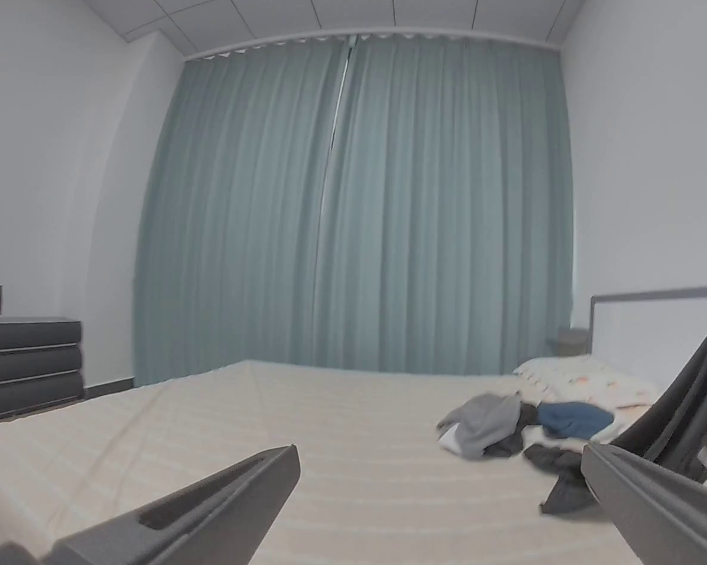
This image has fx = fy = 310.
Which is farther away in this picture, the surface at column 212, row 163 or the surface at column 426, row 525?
the surface at column 212, row 163

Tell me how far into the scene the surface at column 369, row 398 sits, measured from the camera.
1.12 m

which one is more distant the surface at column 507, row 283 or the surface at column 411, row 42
the surface at column 411, row 42

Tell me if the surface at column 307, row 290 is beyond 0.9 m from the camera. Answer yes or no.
yes

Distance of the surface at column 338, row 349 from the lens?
1.97 m

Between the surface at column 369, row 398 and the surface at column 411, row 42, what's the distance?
2.55 m

